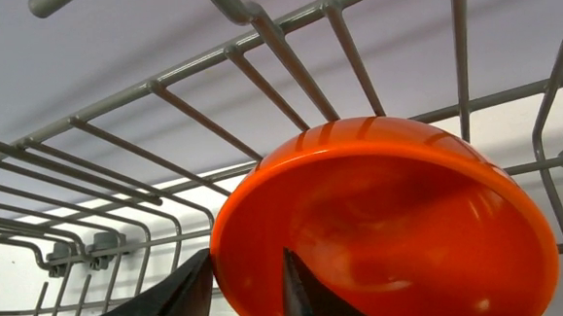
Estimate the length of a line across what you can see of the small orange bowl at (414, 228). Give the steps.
True size ~ 9.8 cm
Edges: (211, 242), (538, 211)
Apparent size = sqrt((538 - 211)**2 + (242 - 211)**2) = 328 px
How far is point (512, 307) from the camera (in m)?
0.127
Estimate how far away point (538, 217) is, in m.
0.100
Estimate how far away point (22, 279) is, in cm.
38.6
